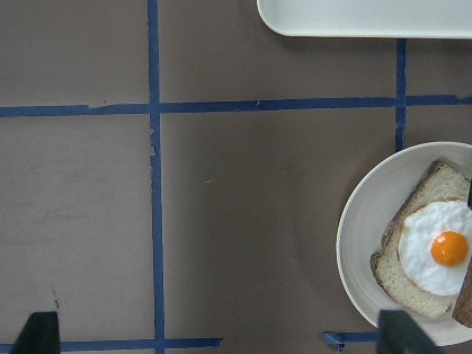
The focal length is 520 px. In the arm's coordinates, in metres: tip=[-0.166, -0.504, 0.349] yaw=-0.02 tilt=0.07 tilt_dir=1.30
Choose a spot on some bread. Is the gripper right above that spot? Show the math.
Bread: at (442, 183)
Going straight down, the gripper lands at: (182, 180)
Offset right in the picture ≈ 0.247 m
Offset up in the picture ≈ -0.005 m
Picture right, in the arm's axes = (cos(yaw), sin(yaw)) = (cos(-0.02), sin(-0.02)) = (1.000, -0.020)
Picture up, in the arm's axes = (-sin(yaw), cos(yaw)) = (0.020, 1.000)
Move = offset right * picture right + offset up * picture up = 0.247 * (1.000, -0.020) + (-0.005) * (0.020, 1.000) = (0.247, -0.010) m
Goal = tip + move = (-0.166, -0.504) + (0.247, -0.010) = (0.081, -0.514) m
Length of the move = sqrt(0.247^2 + (-0.010)^2) = 0.247 m
Lined up (within 0.02 m)? 0.247 >= 0.02, so no
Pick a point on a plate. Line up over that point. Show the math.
Plate: at (386, 186)
Going straight down, the gripper lands at: (182, 180)
Offset right in the picture ≈ 0.200 m
Offset up in the picture ≈ -0.009 m
Picture right, in the arm's axes = (cos(yaw), sin(yaw)) = (cos(-0.02), sin(-0.02)) = (1.000, -0.020)
Picture up, in the arm's axes = (-sin(yaw), cos(yaw)) = (0.020, 1.000)
Move = offset right * picture right + offset up * picture up = 0.200 * (1.000, -0.020) + (-0.009) * (0.020, 1.000) = (0.200, -0.013) m
Goal = tip + move = (-0.166, -0.504) + (0.200, -0.013) = (0.034, -0.517) m
Length of the move = sqrt(0.200^2 + (-0.013)^2) = 0.200 m
Lined up before the move (within 0.02 m)? 0.200 >= 0.02, so no
